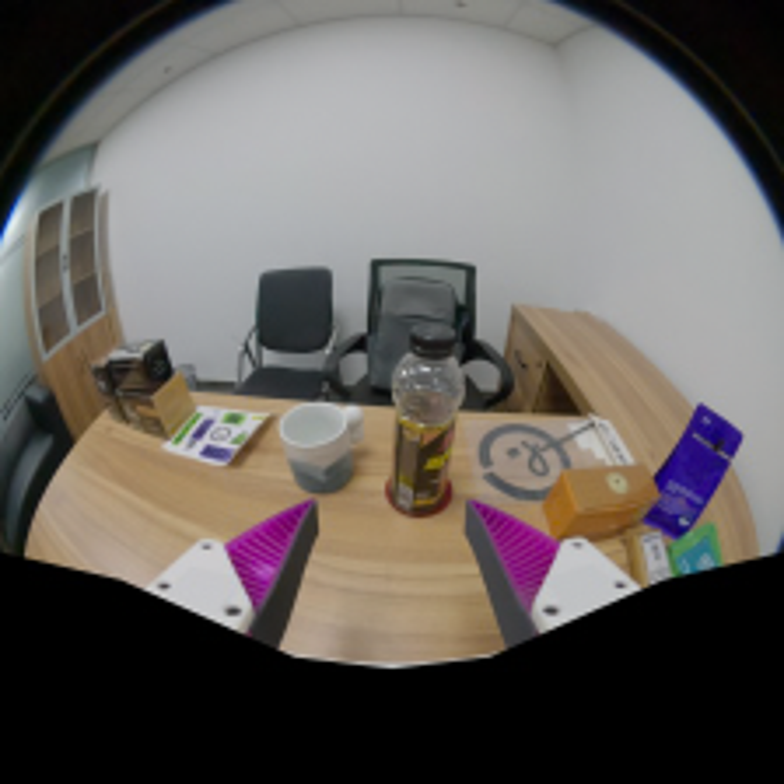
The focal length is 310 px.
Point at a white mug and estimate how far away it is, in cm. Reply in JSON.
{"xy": [323, 460], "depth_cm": 35.2}
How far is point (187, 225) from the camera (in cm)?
133.3
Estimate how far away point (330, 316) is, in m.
1.320
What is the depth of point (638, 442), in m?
0.452
